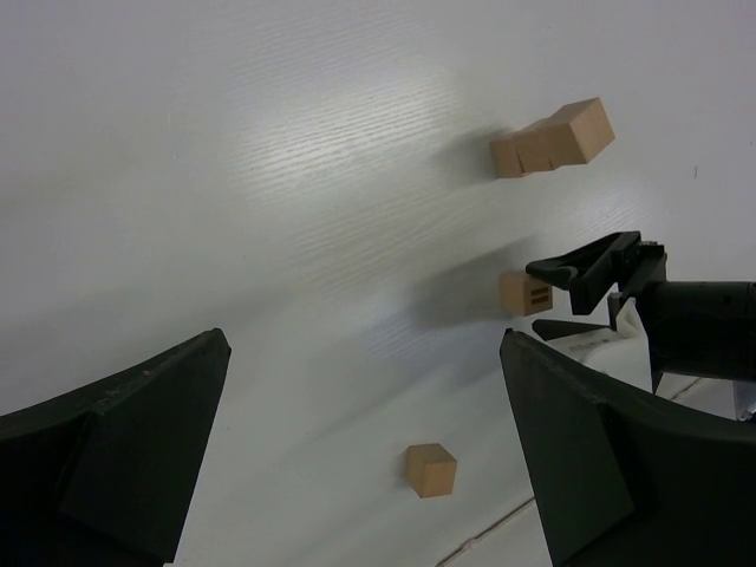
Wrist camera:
What is the current distance between the fingertips and the small cube at x=431, y=467, in millimetres? Roughly is fine. Leave out the unit.
249

how far is the plain cube at x=575, y=135 off the gripper centerline, left or right, in millimetres? Roughly is fine. Leave out the unit. Use signs: + is right.
127

tcp to the plain cube at x=575, y=135 along the approach axis, how far
(Unit: millimetres) Roughly is fine. Leave out the unit.
170

